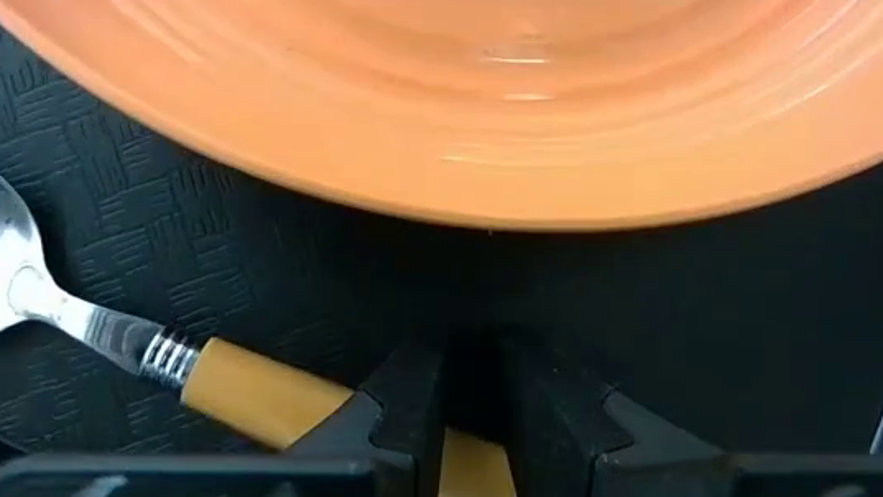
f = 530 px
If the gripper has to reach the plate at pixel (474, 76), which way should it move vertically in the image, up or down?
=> Up
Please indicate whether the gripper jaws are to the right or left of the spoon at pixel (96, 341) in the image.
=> Right
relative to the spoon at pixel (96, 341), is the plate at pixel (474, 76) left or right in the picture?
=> Right
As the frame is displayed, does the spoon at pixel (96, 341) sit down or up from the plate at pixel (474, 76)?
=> Down
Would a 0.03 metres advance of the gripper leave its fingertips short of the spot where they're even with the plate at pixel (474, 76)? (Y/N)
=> N
